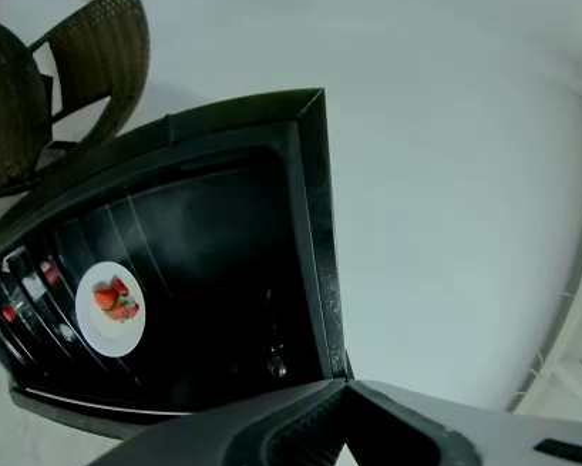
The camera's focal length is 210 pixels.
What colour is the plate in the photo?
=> White
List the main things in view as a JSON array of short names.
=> ["plate", "strawberries", "dark basin-like unit", "wicker chair", "gripper"]
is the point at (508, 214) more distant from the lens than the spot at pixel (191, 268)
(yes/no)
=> Yes.
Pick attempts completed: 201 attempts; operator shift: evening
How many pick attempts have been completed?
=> A total of 201 attempts have been completed.
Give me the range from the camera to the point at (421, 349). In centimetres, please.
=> 84.7 cm.
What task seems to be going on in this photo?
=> A gripper seems to be set to handle food or a dish in a dark basin-like unit.
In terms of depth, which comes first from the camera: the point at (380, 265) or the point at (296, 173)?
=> The point at (296, 173).
